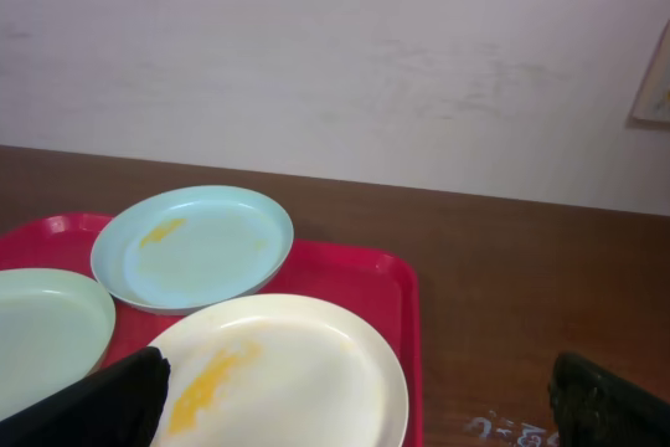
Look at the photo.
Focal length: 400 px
What forward distance along the approach axis separates the fingertips from the smeared plate at (x=287, y=379)? Use a full sentence.
For the fingertips to be even with the smeared plate at (x=287, y=379), the arm must advance 0.147 m.
How far to the left or right of where the gripper is pointing is the smeared plate at (x=287, y=379)? Use a full sentence.
I need to move sideways to line up with the smeared plate at (x=287, y=379), and the move is 0.051 m to the left.
Measured only along the gripper's pointing direction, how far away from the fingertips is the tray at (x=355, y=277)? Use a full sentence.
In the gripper's forward direction, the gap from the tips to the tray measures 0.280 m.
Looking at the wrist camera feed, what's the up/down separation between the smeared plate at (x=287, y=379) and the gripper's pointing line? Use a full sentence.
Viewed through the wrist-mounted camera, the smeared plate at (x=287, y=379) is displaced vertically from the gripper's boresight by 0.155 m down.
